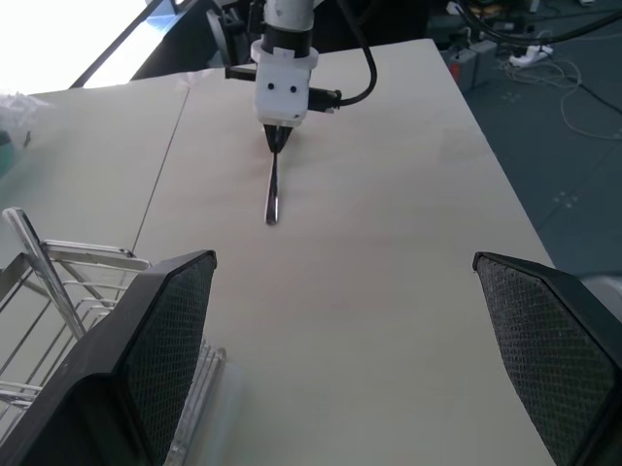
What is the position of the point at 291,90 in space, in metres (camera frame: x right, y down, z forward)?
(-0.017, -0.129, 0.335)

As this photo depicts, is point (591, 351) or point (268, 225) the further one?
point (268, 225)

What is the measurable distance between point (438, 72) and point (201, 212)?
14.81 inches

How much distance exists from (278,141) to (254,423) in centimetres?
27.6

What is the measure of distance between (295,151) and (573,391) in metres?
0.40

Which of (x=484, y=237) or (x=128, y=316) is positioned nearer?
(x=128, y=316)

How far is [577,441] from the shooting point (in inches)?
2.52

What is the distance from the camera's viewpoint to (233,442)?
0.26 m

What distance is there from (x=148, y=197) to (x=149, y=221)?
0.135ft

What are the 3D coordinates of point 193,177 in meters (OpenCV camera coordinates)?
(-0.134, -0.070, 0.442)

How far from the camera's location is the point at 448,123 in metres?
0.45

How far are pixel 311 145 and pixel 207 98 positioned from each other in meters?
0.21

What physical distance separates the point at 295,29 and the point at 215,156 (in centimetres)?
18.7

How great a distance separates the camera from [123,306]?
0.226ft

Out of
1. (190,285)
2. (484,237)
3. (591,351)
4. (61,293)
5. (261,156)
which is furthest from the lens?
(261,156)

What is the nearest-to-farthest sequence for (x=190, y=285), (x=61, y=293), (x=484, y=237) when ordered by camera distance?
(x=190, y=285) → (x=61, y=293) → (x=484, y=237)

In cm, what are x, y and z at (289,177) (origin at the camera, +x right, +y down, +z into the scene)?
(-2.3, -6.5, 41.6)

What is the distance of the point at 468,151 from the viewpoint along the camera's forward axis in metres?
0.41

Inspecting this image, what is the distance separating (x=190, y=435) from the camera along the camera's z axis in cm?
24.7

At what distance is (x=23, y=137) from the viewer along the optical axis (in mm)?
512

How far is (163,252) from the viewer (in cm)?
37.4

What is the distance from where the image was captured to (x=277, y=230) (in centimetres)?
37.0

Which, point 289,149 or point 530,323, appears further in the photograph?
point 289,149
